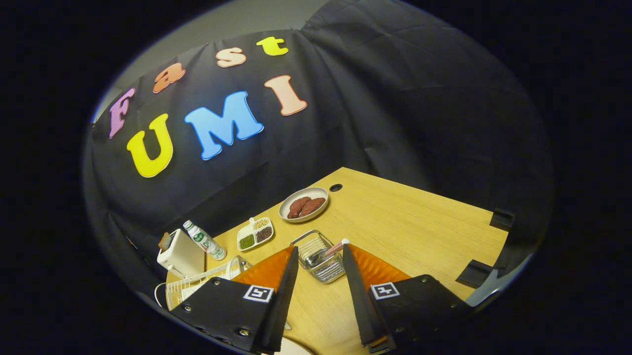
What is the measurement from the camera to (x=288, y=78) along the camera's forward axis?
76.3 centimetres

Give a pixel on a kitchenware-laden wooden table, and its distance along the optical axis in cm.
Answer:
[410, 226], 32.6 cm

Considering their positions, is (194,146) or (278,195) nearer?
(194,146)

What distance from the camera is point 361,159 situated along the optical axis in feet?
3.315

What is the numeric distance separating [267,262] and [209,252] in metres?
0.485

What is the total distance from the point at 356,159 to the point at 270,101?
665 mm

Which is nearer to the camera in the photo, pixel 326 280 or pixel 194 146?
pixel 326 280

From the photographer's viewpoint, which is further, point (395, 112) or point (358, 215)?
point (395, 112)

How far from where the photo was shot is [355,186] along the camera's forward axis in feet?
1.951

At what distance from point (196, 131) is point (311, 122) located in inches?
25.02

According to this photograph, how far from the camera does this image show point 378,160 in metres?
0.915

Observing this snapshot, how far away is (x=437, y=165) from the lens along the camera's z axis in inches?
25.29

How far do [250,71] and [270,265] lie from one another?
1048 millimetres

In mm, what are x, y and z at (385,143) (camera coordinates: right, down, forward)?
(368, -258, 828)

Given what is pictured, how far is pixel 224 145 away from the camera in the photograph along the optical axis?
0.666 meters

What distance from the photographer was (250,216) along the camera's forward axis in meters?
0.772

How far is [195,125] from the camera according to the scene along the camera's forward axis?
0.565m

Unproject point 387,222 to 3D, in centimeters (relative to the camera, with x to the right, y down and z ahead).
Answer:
(16.9, 11.2, 37.2)
